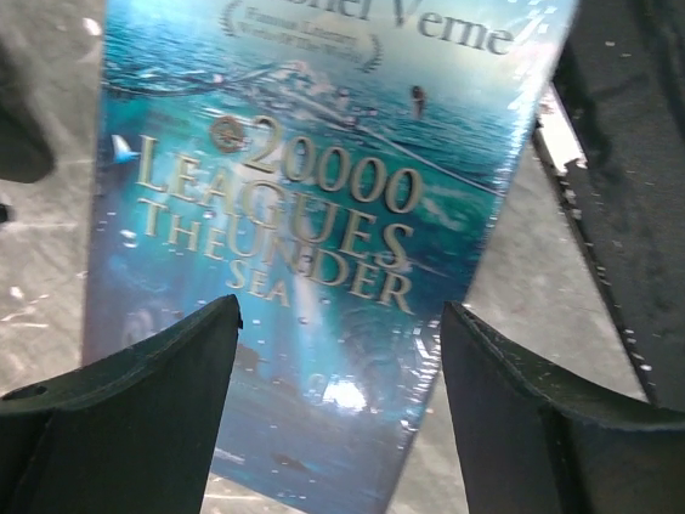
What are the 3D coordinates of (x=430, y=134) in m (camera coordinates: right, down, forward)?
(0.027, -0.038, 0.147)

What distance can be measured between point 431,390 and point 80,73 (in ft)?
0.643

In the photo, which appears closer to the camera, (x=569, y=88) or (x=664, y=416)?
(x=664, y=416)

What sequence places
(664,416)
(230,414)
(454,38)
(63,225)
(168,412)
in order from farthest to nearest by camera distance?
(63,225) > (230,414) > (454,38) > (168,412) > (664,416)

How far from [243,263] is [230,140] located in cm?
4.4

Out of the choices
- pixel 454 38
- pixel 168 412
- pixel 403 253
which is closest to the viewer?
pixel 168 412

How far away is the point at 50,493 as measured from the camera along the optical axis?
6.3 centimetres

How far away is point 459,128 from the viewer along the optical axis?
14.4 centimetres

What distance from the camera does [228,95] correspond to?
0.529 ft

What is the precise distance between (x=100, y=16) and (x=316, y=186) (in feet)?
0.402

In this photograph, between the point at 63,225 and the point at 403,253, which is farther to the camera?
the point at 63,225

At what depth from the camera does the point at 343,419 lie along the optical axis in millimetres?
185

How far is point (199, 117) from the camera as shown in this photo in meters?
0.166

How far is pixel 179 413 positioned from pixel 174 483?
14 millimetres

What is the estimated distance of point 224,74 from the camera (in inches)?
6.29

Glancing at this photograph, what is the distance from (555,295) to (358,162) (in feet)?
0.295

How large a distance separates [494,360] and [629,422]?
0.034 m

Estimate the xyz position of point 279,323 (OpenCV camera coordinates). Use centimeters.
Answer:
(-2.3, 2.5, 18.1)

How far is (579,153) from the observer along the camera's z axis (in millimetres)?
159

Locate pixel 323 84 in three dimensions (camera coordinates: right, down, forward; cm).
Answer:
(-0.6, -5.5, 15.2)

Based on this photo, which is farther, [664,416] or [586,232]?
[586,232]

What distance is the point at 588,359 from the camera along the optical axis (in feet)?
0.586

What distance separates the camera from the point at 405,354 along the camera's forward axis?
0.170 metres
